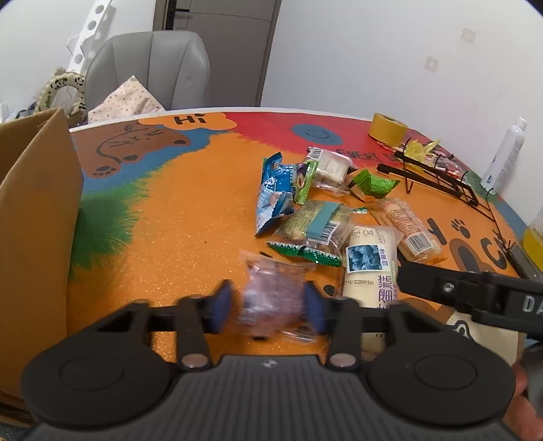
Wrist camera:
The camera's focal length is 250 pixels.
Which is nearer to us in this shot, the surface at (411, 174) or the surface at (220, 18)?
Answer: the surface at (411, 174)
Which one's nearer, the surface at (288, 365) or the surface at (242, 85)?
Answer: the surface at (288, 365)
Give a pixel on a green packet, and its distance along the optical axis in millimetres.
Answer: (373, 183), 272 mm
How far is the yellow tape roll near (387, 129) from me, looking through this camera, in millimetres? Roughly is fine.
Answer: 459 mm
